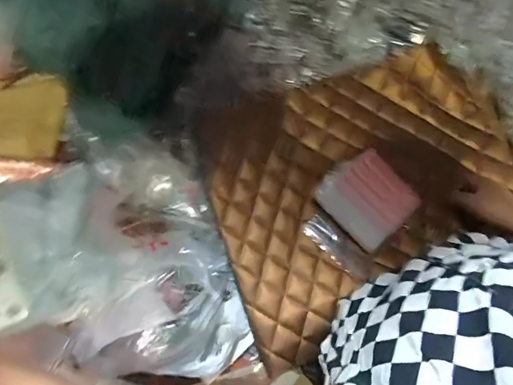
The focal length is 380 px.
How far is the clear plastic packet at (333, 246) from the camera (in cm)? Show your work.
Opposite edges: (308, 219), (369, 276)
Real span ≈ 13.2 cm
Apparent span = √((369 − 308)² + (276 − 219)²) = 83 px
Distance = focal length × real span ÷ apparent span = 380 × 13.2 ÷ 83 = 60.4 cm
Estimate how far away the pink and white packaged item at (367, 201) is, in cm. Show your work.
Opposite edges: (336, 167), (398, 231)
Real span ≈ 14.3 cm
Apparent span = √((398 − 336)² + (231 − 167)²) = 89 px
Distance = focal length × real span ÷ apparent span = 380 × 14.3 ÷ 89 = 61.1 cm
